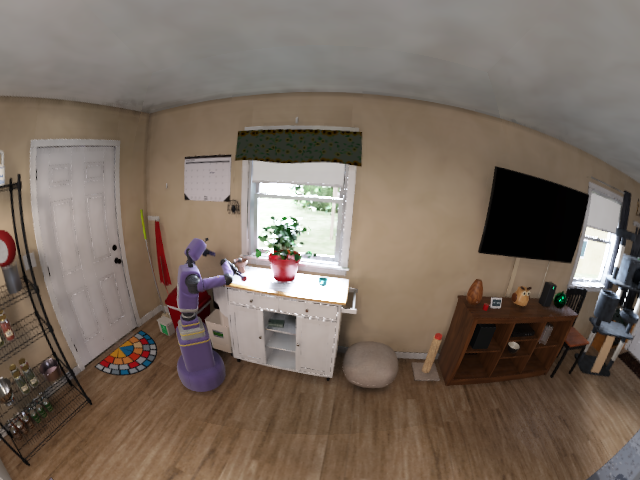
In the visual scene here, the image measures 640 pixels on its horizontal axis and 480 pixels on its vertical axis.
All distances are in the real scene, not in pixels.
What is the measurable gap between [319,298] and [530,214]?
6.366 feet

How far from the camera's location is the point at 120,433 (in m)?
0.984

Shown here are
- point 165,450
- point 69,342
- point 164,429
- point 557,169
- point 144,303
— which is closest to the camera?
point 165,450

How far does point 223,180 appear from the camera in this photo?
2.126m

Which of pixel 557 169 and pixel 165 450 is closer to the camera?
pixel 165 450

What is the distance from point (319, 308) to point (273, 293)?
13.97 inches

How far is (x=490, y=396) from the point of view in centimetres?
159.8

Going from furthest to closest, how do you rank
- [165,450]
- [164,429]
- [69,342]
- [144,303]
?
[144,303] → [69,342] → [164,429] → [165,450]

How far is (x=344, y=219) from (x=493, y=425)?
88.18 inches

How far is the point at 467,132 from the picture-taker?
1.685m

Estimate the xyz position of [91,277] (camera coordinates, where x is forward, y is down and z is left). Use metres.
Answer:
(1.635, 0.358, 2.182)

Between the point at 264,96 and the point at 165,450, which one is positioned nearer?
the point at 165,450

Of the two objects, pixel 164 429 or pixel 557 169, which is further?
pixel 557 169

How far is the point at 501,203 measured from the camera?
1.628 metres

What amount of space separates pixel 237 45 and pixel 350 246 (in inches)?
67.20

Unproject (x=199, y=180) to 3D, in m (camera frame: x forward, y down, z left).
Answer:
(2.167, -0.578, 1.170)

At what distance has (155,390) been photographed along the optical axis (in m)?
1.512

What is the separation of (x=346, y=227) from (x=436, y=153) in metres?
0.980

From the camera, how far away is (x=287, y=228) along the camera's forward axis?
1.941m

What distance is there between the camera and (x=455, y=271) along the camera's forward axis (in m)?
1.988

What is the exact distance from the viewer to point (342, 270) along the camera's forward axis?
214.2 cm

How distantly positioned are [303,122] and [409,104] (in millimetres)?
892

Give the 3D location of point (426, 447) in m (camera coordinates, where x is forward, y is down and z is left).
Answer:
(1.232, 1.503, -0.772)
